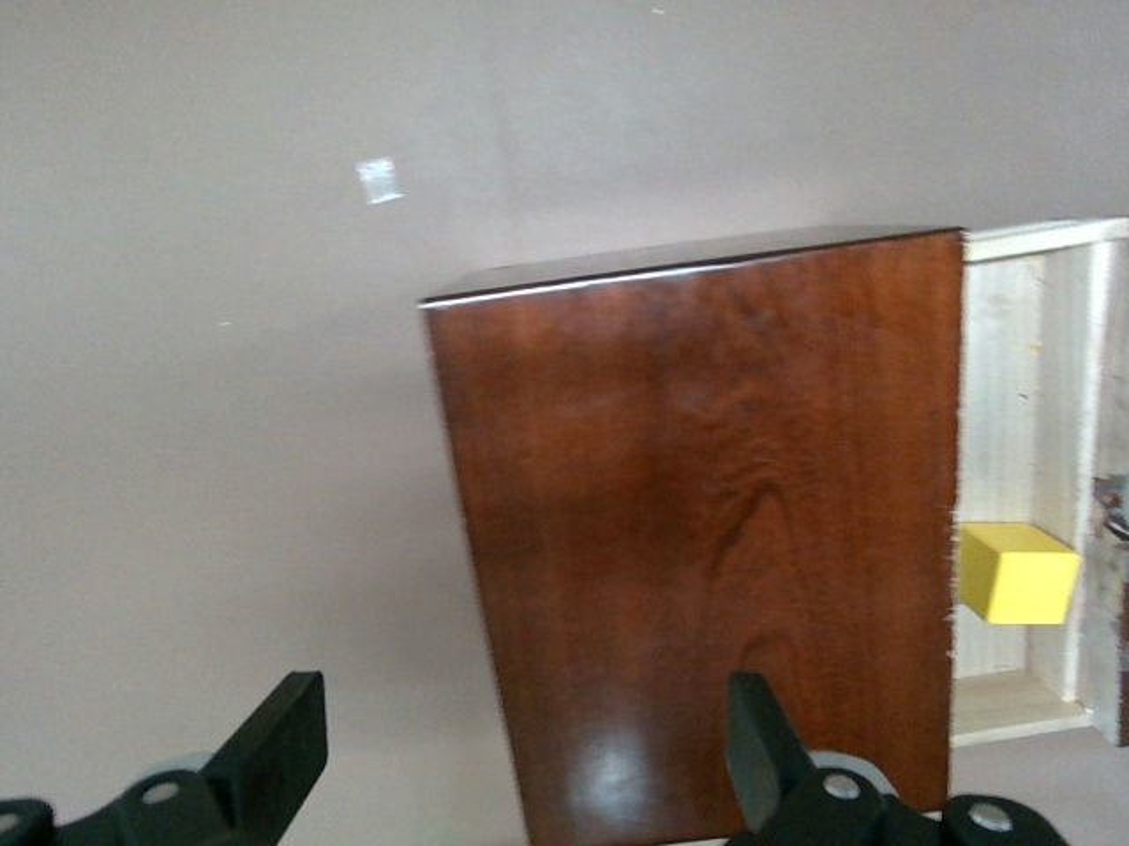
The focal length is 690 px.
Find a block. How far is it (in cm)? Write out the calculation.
Pixel: (1018, 573)
Edge pixels: (1017, 522), (1017, 624)
Size in pixels = 624 - 522 = 102 px
Actual size ≈ 6.5 cm
Depth = focal length * actual size / size in pixels = 690 * 6.5 / 102 = 44.0 cm
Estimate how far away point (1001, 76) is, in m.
0.482
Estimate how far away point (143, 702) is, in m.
0.625
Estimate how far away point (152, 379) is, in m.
0.539
